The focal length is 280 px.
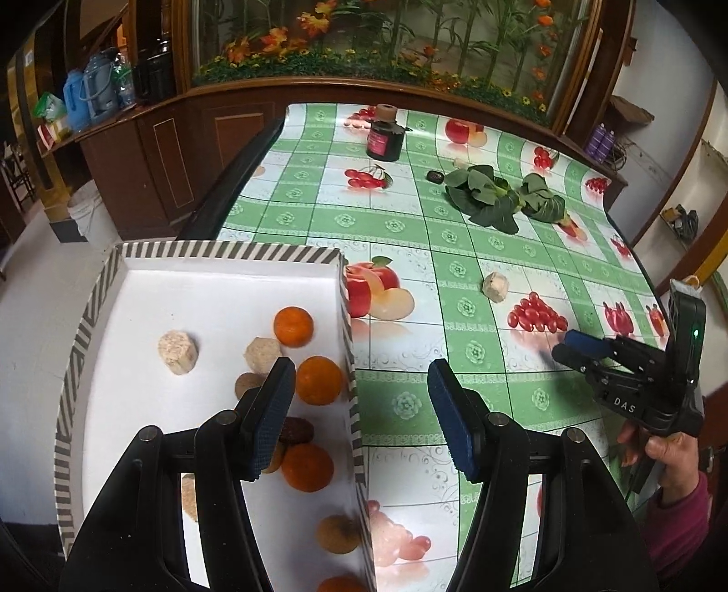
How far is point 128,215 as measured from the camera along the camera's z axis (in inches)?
42.25

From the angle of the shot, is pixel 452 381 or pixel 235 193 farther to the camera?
pixel 235 193

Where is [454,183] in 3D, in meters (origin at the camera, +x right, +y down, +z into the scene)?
(0.141, -0.173, 0.383)

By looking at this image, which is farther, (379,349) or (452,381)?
(379,349)

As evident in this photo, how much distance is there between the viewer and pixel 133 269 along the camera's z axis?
0.212m

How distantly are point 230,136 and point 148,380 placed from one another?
1.244 m

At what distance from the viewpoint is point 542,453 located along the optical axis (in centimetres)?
6.2

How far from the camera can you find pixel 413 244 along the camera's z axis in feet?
1.007

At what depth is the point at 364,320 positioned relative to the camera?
9.59 inches

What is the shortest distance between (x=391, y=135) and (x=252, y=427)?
43.2 centimetres

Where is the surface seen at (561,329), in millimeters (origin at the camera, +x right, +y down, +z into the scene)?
(232, 37, 264)

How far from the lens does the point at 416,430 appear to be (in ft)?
0.629

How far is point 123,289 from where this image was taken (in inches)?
7.89

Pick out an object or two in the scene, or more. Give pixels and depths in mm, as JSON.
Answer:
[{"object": "cork lid", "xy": [386, 113], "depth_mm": 357}]

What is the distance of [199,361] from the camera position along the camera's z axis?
0.620ft

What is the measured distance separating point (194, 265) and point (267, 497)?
0.202 metres

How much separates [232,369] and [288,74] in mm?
1184

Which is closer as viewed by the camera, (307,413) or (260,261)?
(307,413)
